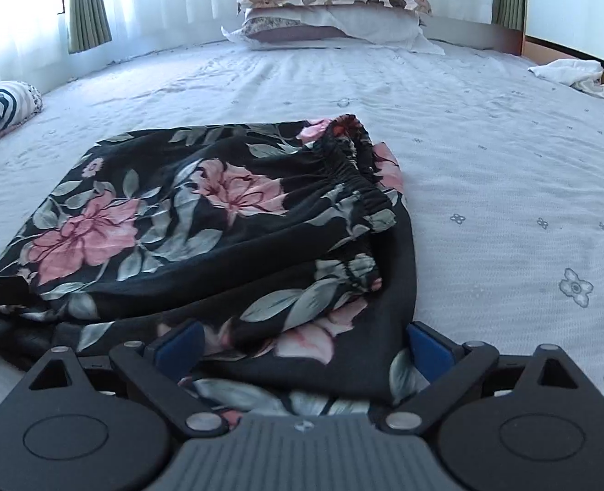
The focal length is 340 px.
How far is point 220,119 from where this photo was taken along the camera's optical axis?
442 millimetres

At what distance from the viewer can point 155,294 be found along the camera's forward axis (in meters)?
0.14

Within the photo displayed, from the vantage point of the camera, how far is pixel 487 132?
400 mm

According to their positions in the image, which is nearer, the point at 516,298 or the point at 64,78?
the point at 516,298

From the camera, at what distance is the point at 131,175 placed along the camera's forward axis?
27.3 cm

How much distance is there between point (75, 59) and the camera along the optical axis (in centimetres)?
137.5

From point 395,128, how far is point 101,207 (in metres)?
0.34

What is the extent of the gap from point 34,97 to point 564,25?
6.524 ft

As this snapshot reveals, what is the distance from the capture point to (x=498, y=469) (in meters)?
0.04

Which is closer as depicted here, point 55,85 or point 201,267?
point 201,267

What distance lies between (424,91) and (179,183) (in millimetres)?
511

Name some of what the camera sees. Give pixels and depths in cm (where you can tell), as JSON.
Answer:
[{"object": "pants", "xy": [200, 223]}, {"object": "white cloth", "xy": [571, 72], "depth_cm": 73.9}]

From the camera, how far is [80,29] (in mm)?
1207

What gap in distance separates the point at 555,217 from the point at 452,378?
263 mm

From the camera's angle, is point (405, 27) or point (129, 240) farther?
point (405, 27)

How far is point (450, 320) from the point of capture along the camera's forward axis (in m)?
0.17

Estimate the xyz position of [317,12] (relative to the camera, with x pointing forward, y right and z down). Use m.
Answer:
(1.012, 0.051, -0.822)

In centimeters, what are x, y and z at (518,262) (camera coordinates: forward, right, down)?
(20.4, 15.0, 1.2)
